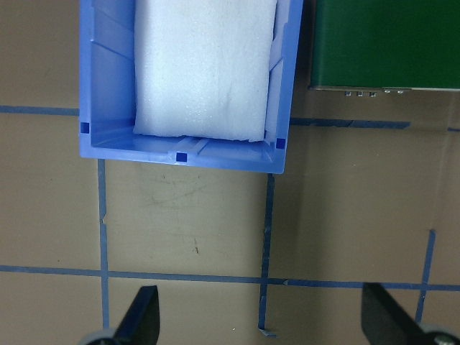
Relative to the jaws, the side-to-side position of the white foam is 2.0 inches left.
Depth-wise, along the approach, the white foam lies in front of the fingers by 10.4 inches.
